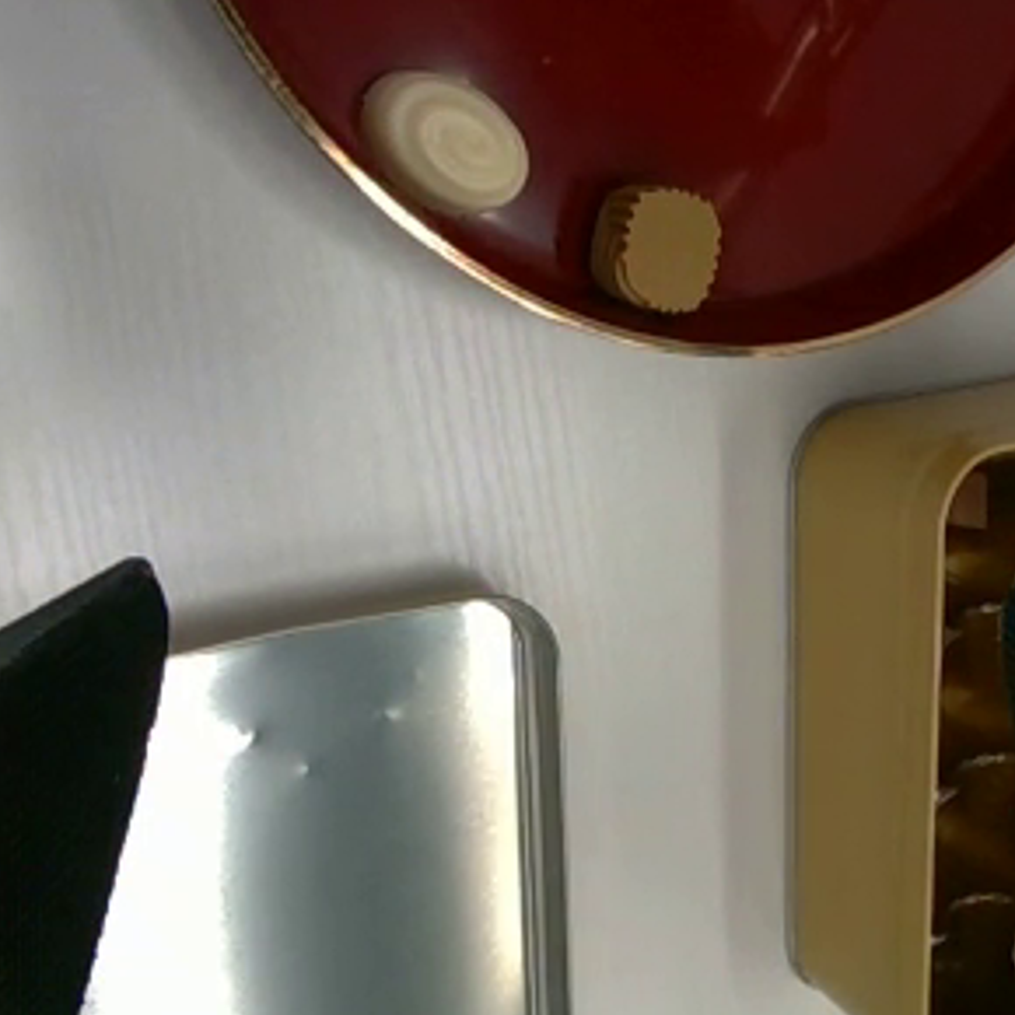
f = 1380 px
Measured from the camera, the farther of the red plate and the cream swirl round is the red plate.
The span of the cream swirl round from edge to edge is three centimetres.
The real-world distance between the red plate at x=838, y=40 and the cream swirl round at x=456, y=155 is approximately twelve centimetres.
